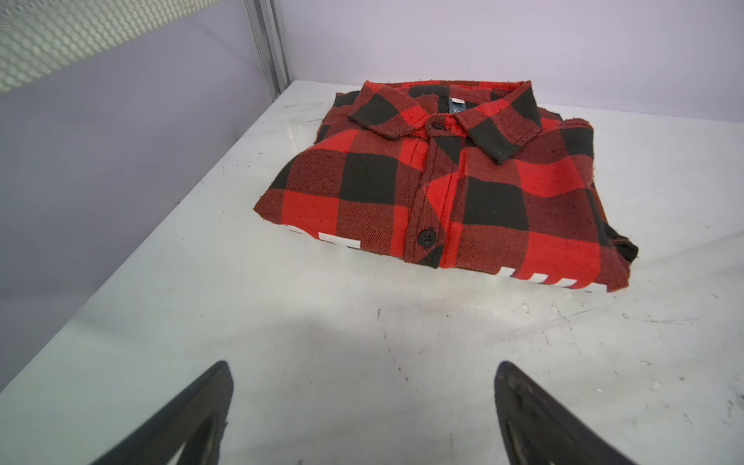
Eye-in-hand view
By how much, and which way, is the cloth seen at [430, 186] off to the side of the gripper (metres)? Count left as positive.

-0.044

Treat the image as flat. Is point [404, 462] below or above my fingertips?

Below.

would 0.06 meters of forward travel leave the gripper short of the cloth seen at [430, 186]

Yes.

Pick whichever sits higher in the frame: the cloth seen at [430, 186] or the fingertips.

The cloth seen at [430, 186].

